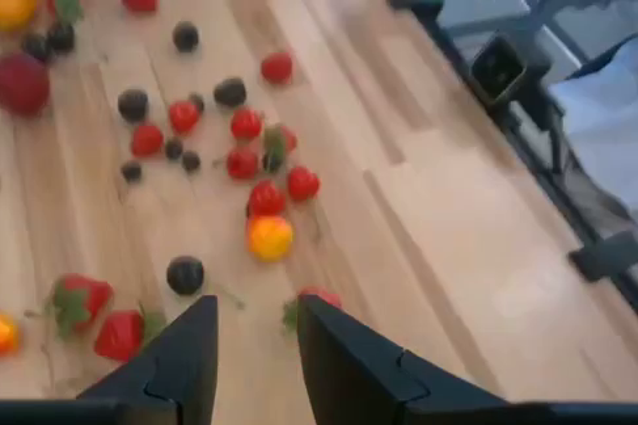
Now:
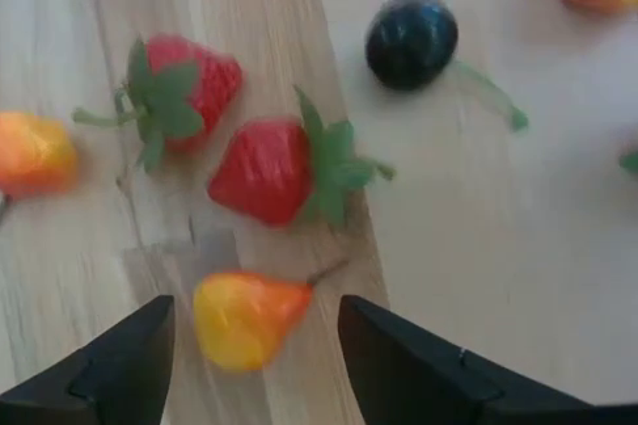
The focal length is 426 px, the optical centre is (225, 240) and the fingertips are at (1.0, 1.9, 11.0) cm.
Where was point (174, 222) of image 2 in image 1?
[74, 368]
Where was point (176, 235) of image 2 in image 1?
[74, 375]
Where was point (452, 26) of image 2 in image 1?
[201, 270]
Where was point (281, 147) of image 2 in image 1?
[128, 325]
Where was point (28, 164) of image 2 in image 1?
out of view
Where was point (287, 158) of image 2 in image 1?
[131, 330]
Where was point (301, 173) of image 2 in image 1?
[138, 336]
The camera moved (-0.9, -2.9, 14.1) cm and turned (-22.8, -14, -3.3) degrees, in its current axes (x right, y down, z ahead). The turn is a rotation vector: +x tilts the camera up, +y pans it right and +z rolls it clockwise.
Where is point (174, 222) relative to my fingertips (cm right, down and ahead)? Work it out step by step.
Same point in image 1: (74, 368)
Lens distortion: small
With the camera's turn undone = (74, 368) rotated by (22.8, 14, 3.3) degrees = (186, 187)
Parallax in y = 187 − 222 = -35 px
Pixels from centre = 187 − 240 = -53 px
Depth = (focal length × move down − pixels from centre × move ahead) ÷ parallax = (426 × (-2.9) − (-53) × 14.1) ÷ (-35) = (-1235.4 − (-747.3)) ÷ (-35) = -488.1 ÷ (-35) = 13.9 cm
Right of the camera = (x − centre x) × depth ÷ focal length = (174 − 225) × 13.9 ÷ 426 = -1.7 cm
Down from the camera = (y − centre y) × depth ÷ focal length = (222 − 240) × 13.9 ÷ 426 = -0.6 cm
Offset = (right, down, depth) − fingertips = (-1.7, -0.6, 13.9) − (1.0, 1.9, 11.0) = (-2.7, -2.5, 2.9) cm
Would the fingertips close on that exact spot? no
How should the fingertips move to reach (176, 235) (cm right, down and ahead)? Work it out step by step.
Same point in image 1: (74, 375)
Lens distortion: small
With the camera's turn undone = (74, 375) rotated by (22.8, 14, 3.3) degrees = (186, 193)
Parallax in y = 193 − 235 = -42 px
Pixels from centre = 193 − 240 = -47 px
Depth = (focal length × move down − pixels from centre × move ahead) ÷ parallax = (426 × (-2.9) − (-47) × 14.1) ÷ (-42) = (-1235.4 − (-662.7)) ÷ (-42) = -572.7 ÷ (-42) = 13.6 cm
Right of the camera = (x − centre x) × depth ÷ focal length = (176 − 225) × 13.6 ÷ 426 = -1.6 cm
Down from the camera = (y − centre y) × depth ÷ focal length = (235 − 240) × 13.6 ÷ 426 = -0.2 cm
Offset = (right, down, depth) − fingertips = (-1.6, -0.2, 13.6) − (1.0, 1.9, 11.0) = (-2.6, -2.1, 2.6) cm
Would the fingertips close on that exact spot? no
